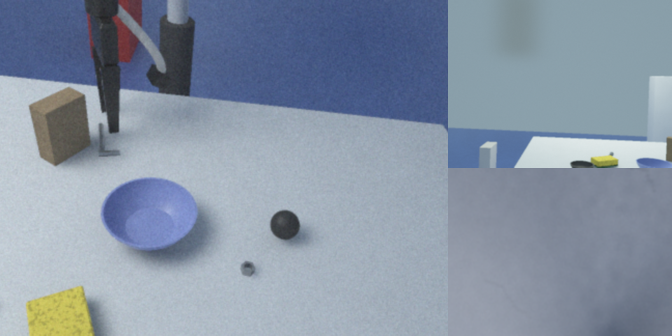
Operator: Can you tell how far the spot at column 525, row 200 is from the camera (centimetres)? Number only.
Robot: 7.8
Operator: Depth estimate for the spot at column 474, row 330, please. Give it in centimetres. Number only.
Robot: 9.0
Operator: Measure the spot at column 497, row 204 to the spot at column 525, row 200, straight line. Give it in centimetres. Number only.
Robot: 0.5
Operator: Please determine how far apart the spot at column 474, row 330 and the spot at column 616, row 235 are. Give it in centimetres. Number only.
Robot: 3.4
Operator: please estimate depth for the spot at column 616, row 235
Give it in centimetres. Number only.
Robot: 8.4
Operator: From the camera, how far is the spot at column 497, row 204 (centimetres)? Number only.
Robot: 7.8
